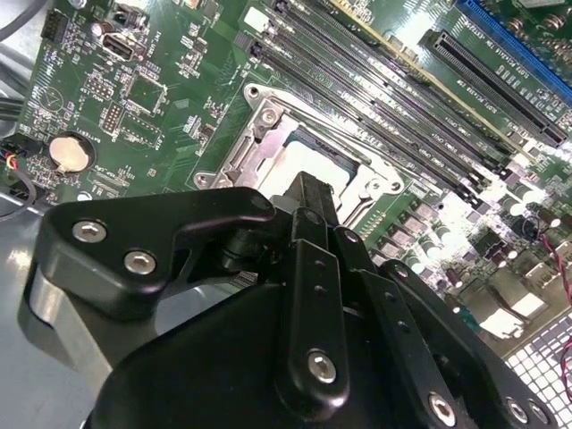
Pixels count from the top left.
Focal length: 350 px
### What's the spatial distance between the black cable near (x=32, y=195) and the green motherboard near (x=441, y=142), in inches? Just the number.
8.7

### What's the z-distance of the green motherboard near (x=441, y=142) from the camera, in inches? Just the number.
7.5

